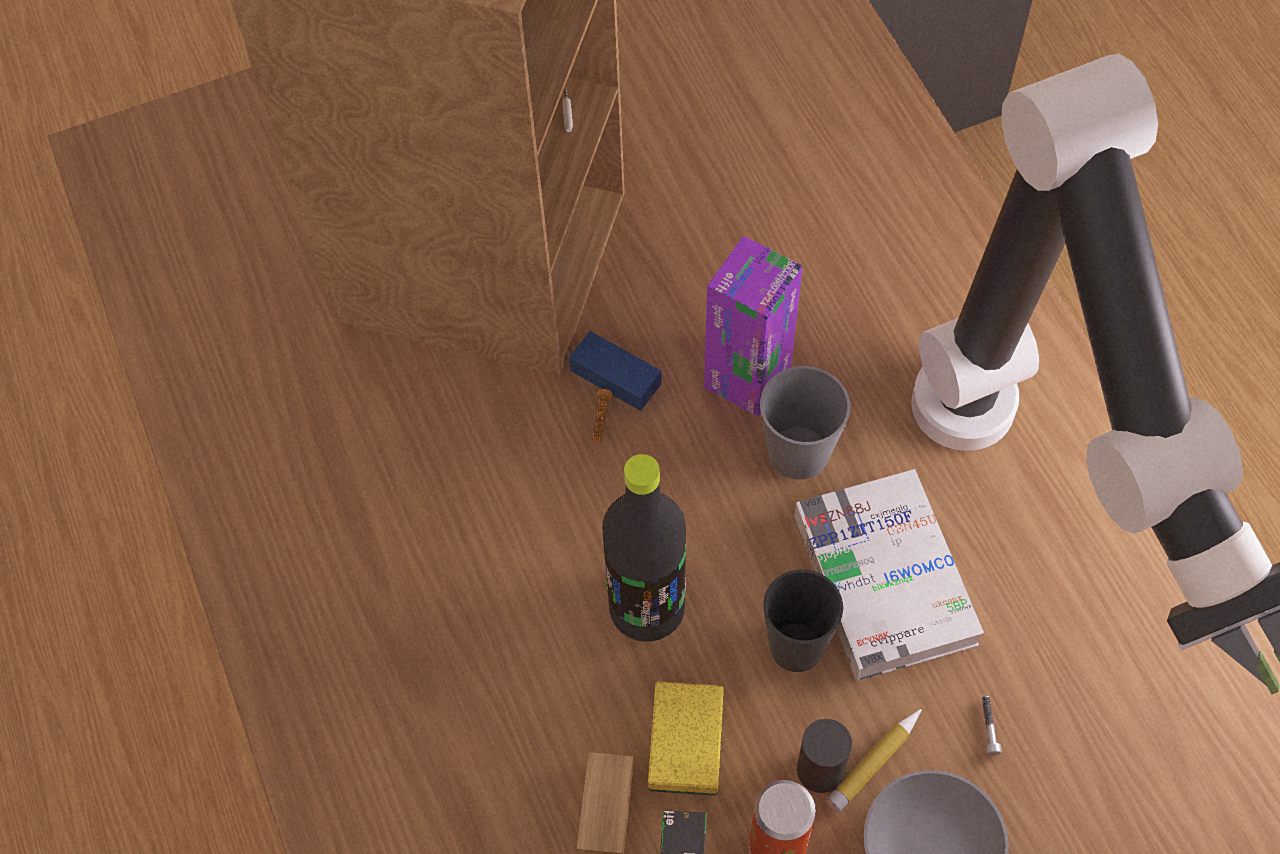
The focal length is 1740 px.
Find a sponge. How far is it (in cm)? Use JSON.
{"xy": [686, 738], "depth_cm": 164.8}
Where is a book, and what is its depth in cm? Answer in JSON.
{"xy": [888, 574], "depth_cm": 171.7}
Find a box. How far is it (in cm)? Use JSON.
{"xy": [750, 322], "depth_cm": 169.2}
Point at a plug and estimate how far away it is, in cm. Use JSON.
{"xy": [567, 112], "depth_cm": 178.4}
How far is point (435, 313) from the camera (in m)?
1.83
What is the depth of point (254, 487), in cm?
181.3
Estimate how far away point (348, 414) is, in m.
1.85
